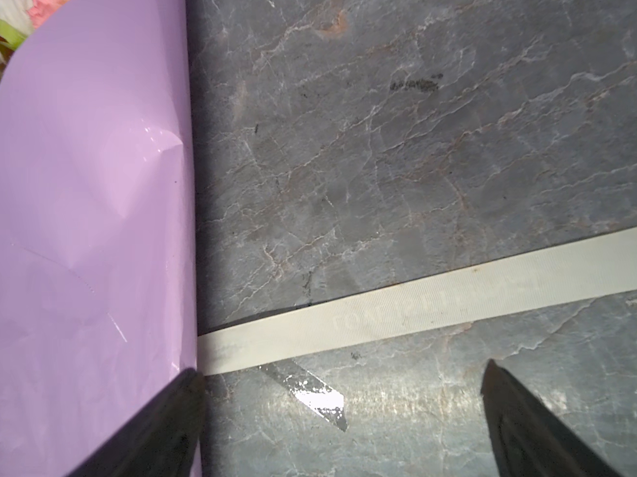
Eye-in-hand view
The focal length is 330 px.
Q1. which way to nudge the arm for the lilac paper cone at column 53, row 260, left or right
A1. Left.

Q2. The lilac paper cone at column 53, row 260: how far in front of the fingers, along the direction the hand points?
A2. 13.2 cm.

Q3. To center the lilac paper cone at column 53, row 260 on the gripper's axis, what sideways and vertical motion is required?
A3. Left: 20.5 cm, down: 5.5 cm.

